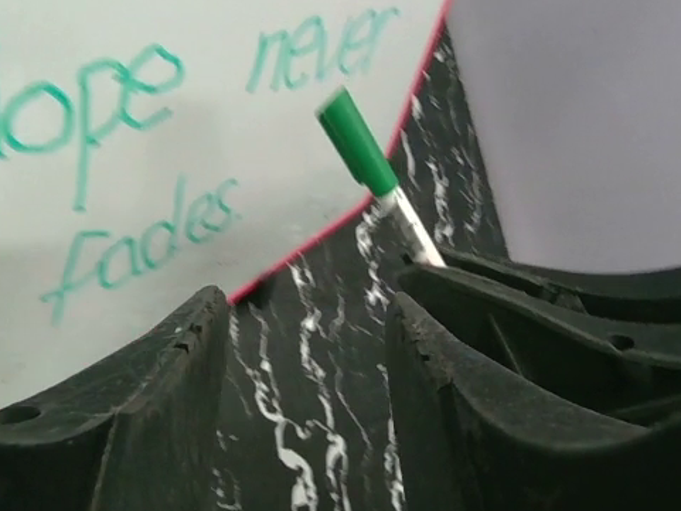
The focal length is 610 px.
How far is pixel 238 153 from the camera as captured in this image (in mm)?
313

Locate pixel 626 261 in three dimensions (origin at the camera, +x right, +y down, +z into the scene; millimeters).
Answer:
(310, 6, 677)

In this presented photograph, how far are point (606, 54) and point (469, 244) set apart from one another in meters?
0.26

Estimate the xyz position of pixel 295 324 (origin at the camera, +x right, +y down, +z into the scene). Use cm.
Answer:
(-3.6, 5.4, 48.3)

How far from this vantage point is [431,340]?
0.363 ft

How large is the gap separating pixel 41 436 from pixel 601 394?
0.21 meters

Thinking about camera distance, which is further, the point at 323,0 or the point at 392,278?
the point at 392,278

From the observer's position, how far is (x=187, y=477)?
105 mm

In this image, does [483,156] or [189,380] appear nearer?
[189,380]

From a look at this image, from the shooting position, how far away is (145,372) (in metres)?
0.09

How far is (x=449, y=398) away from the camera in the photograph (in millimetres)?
86

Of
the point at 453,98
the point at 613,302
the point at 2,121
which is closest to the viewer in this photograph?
the point at 2,121

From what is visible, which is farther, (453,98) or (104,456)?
(453,98)

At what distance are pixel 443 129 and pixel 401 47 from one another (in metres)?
0.31

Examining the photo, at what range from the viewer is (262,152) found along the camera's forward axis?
1.091 feet

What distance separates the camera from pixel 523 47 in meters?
0.73

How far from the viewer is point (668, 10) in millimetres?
624

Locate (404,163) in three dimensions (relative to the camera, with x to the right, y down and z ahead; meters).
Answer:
(0.065, -0.095, 0.631)

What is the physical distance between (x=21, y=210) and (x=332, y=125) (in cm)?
11.4

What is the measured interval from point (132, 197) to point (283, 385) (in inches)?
9.47

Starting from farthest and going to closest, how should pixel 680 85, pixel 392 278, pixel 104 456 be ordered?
pixel 680 85
pixel 392 278
pixel 104 456

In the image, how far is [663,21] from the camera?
0.63m

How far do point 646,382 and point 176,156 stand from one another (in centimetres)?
20.7
